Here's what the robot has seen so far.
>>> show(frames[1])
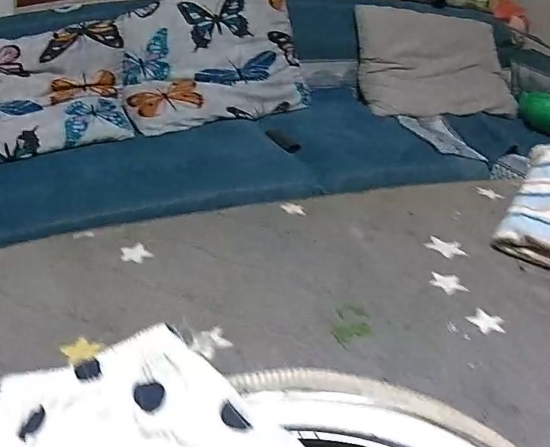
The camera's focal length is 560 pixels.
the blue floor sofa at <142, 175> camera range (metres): 1.3
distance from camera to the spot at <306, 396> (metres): 0.3
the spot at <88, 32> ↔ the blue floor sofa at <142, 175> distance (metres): 0.6
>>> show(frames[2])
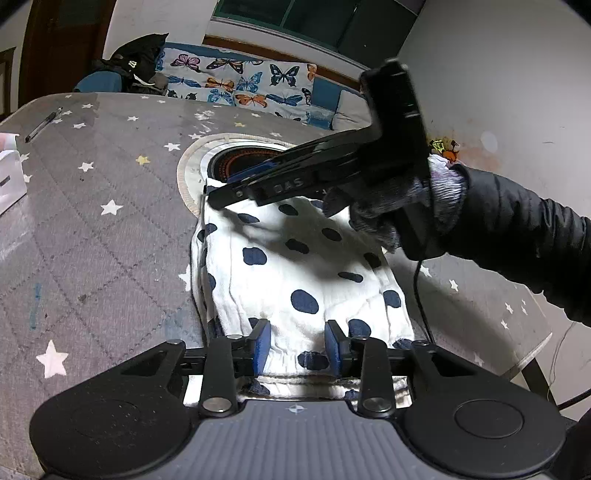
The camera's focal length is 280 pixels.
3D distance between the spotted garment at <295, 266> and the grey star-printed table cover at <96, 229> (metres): 0.2
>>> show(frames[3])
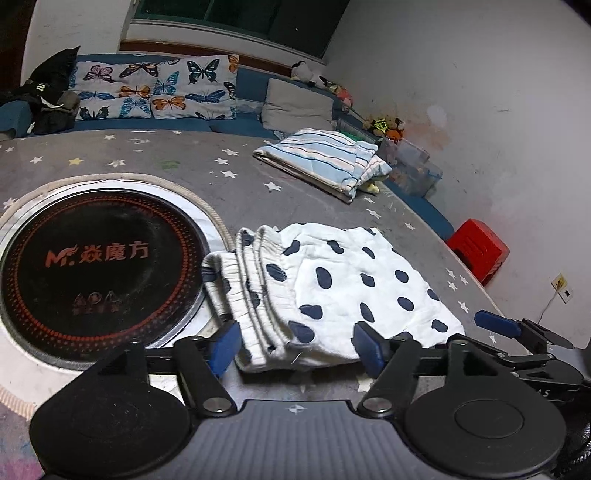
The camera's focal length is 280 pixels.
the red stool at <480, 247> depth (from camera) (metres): 1.2
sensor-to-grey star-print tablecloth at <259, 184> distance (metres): 0.4
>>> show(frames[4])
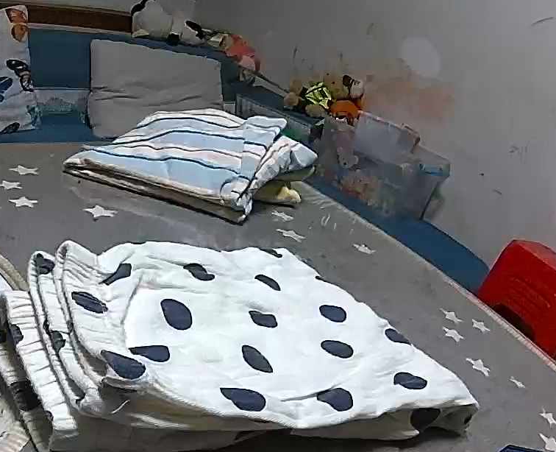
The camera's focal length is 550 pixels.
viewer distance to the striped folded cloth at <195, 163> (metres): 0.6
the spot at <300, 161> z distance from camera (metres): 0.6
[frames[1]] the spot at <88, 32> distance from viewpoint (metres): 1.6
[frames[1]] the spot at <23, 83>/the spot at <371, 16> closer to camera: spot at <23, 83>
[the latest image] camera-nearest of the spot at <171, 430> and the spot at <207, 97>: spot at <171, 430>
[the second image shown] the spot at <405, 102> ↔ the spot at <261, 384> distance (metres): 0.2
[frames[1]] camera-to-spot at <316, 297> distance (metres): 0.4
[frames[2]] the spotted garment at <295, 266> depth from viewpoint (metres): 0.2
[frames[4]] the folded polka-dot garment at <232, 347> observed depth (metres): 0.3
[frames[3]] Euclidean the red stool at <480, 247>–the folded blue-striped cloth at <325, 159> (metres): 1.2
